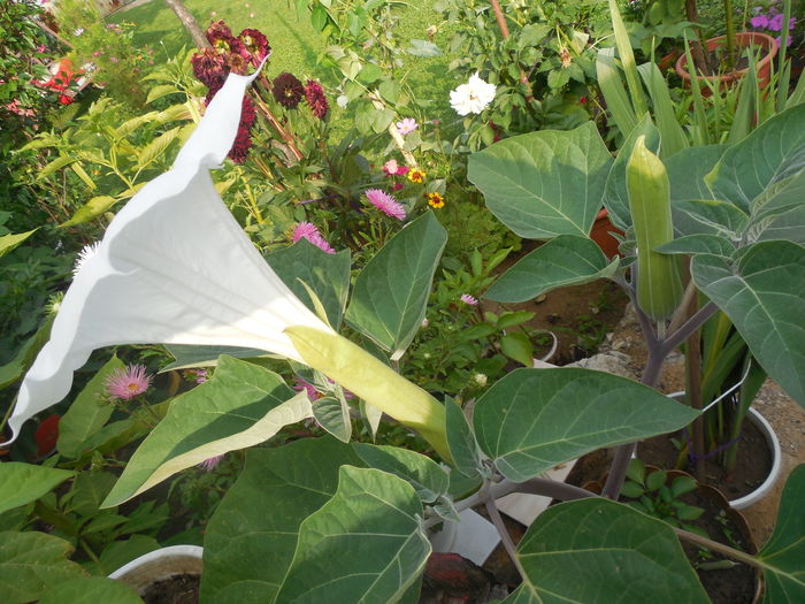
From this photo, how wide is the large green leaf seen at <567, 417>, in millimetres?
48
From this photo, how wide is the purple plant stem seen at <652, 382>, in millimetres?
10
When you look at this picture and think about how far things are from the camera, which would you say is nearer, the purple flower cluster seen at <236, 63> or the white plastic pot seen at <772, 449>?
white plastic pot
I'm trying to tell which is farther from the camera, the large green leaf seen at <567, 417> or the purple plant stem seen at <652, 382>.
purple plant stem
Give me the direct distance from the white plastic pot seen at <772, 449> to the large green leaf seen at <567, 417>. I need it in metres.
0.401
